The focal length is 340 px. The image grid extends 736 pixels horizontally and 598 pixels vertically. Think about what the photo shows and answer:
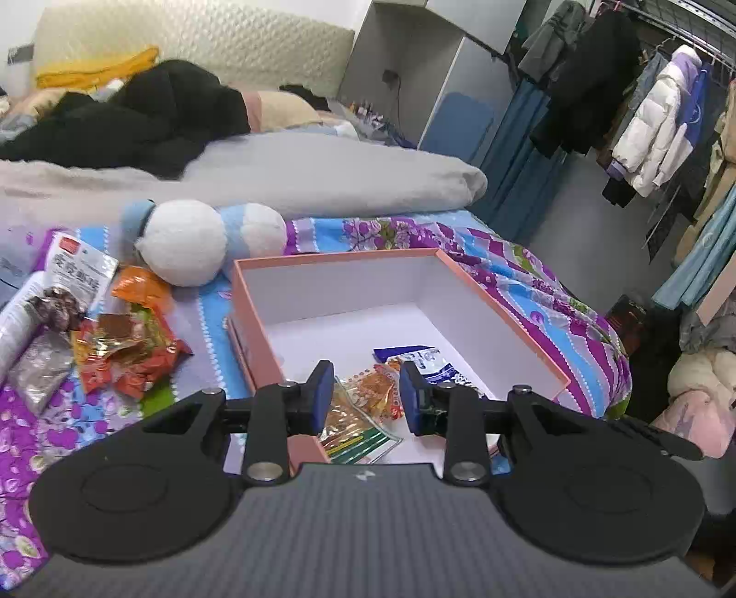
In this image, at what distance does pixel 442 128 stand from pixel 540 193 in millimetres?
915

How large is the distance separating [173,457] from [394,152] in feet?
3.770

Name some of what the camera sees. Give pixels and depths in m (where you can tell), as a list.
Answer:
- clear orange snack packet (366, 406)
- pink box (257, 349): 0.333 m
- grey duvet (299, 175): 0.747 m
- blue-white packet (428, 361): 0.474 m
- rack (685, 35)

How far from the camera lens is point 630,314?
1.422m

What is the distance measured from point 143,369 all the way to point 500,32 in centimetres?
240.0

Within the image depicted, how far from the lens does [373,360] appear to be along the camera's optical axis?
0.489 metres

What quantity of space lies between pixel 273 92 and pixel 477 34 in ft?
4.439

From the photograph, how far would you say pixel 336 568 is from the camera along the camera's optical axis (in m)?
0.036

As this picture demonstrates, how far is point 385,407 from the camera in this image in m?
0.391

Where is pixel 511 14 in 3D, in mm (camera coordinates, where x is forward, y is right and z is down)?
(1520, 922, -1758)

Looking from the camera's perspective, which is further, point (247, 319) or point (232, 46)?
point (232, 46)

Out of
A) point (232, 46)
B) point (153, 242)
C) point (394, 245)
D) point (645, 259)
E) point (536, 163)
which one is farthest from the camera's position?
point (536, 163)

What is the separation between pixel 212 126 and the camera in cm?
76.2

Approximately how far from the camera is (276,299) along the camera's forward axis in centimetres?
45.1

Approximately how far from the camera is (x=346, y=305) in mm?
536

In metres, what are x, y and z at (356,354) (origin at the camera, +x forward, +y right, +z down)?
(0.487, -0.016, 0.093)

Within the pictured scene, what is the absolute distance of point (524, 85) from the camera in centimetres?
200.7

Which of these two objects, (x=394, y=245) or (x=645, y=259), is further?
(x=645, y=259)
